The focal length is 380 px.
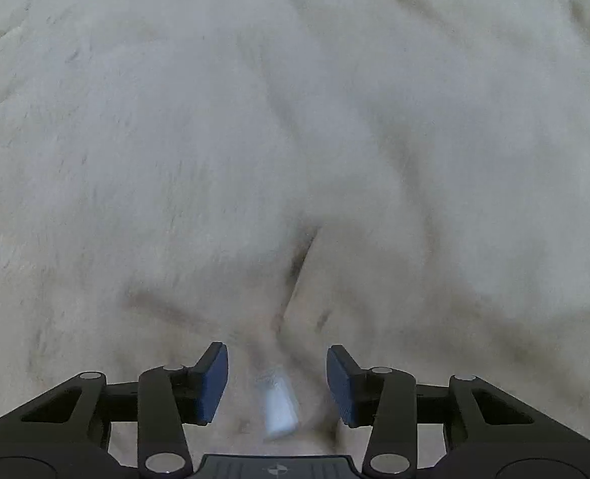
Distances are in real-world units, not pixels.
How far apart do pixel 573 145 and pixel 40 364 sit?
0.436 m

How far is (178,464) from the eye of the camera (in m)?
0.056

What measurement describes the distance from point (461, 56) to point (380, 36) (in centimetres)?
7.1

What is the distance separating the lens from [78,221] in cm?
22.5

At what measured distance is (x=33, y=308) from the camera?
0.204 m

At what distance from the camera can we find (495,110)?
25.6 cm

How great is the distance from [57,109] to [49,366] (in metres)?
0.195

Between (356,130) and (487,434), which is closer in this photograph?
(487,434)

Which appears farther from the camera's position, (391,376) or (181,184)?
(181,184)

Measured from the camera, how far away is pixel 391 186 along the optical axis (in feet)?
0.758

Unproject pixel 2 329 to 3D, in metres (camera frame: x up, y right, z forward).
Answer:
(-0.057, -0.198, 0.197)

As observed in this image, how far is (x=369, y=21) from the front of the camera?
0.931ft

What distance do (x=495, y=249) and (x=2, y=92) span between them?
409 mm

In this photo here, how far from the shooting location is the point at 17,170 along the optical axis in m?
0.229

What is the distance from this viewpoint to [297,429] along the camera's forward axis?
7.13 inches

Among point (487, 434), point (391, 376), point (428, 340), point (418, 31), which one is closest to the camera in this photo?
point (487, 434)

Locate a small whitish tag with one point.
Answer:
[278, 406]

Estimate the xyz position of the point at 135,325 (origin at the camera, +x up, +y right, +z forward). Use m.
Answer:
(-0.050, -0.093, 0.205)
